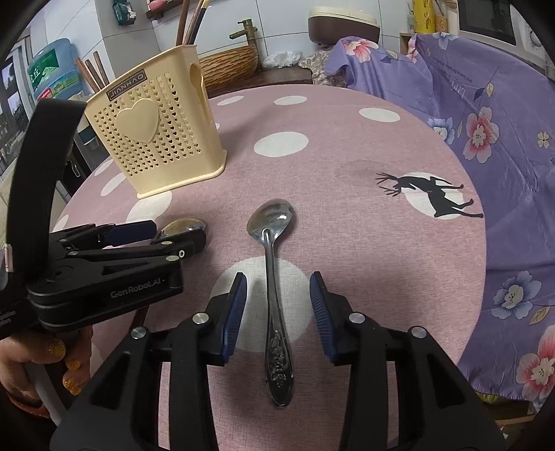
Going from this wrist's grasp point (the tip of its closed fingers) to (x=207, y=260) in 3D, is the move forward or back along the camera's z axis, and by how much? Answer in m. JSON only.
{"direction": "forward", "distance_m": 0.030}

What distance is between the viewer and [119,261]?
84mm

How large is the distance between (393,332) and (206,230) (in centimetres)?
16.1

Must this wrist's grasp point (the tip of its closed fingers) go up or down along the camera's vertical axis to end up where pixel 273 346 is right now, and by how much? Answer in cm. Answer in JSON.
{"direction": "down", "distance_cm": 3.3}

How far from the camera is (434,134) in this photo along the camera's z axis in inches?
9.19

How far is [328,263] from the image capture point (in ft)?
0.459

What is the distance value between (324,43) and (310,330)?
962 millimetres

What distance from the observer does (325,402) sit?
3.23 inches

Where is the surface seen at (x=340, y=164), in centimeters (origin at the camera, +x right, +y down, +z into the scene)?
(6.5, -6.2, 21.1)

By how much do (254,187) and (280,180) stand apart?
0.026 metres

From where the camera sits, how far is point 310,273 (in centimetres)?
13.7

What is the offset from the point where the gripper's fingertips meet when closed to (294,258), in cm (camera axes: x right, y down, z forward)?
(1.0, -1.2, 1.8)

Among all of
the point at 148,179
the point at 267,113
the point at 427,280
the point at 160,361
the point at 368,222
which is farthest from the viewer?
the point at 267,113

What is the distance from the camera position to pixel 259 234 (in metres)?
0.156

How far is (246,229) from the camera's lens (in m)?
0.174

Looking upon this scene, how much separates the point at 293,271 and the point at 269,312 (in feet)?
0.110

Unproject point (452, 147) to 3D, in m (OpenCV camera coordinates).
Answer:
(0.534, -0.234, 0.457)

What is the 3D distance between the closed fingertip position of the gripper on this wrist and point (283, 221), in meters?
0.049

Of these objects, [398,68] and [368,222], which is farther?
[398,68]

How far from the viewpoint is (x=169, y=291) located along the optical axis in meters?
0.095

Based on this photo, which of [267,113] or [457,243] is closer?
[457,243]

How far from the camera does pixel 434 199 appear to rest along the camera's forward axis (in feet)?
0.515

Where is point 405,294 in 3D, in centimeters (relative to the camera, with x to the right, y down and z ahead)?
(8.1, 4.5, 11.3)

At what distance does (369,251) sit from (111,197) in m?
0.374

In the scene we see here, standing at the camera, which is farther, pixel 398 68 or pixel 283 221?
pixel 398 68

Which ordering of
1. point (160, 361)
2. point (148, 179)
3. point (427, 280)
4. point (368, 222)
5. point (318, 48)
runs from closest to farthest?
point (160, 361) → point (427, 280) → point (368, 222) → point (148, 179) → point (318, 48)

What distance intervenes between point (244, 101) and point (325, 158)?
335 millimetres
